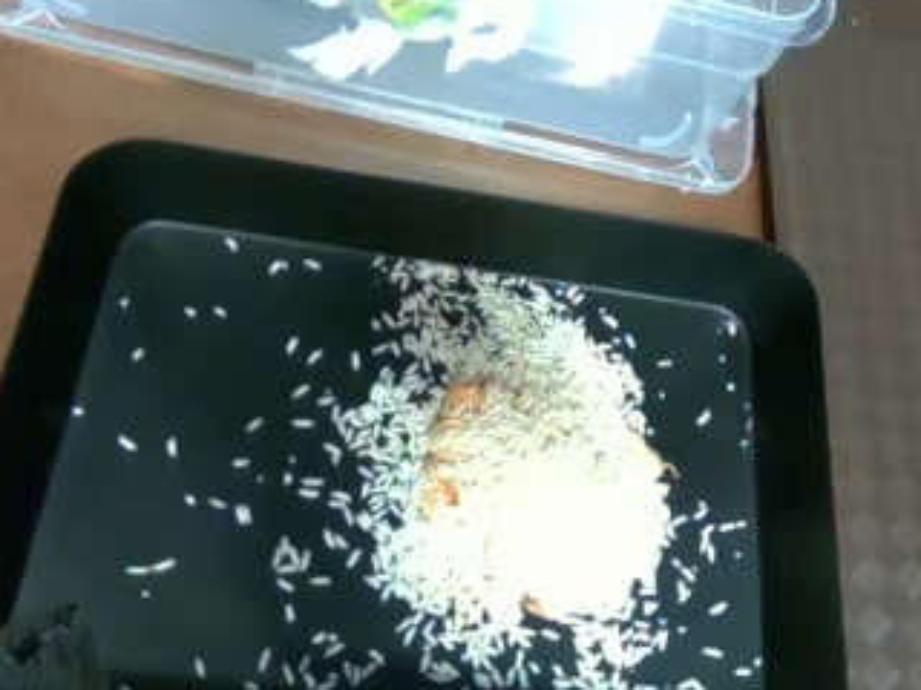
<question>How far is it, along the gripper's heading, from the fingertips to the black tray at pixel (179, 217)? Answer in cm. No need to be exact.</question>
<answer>About 26 centimetres</answer>
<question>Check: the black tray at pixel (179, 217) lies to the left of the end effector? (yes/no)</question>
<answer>Yes</answer>
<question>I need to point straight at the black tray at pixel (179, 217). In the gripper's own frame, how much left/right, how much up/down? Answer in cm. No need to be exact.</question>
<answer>Left: 13 centimetres, down: 5 centimetres</answer>
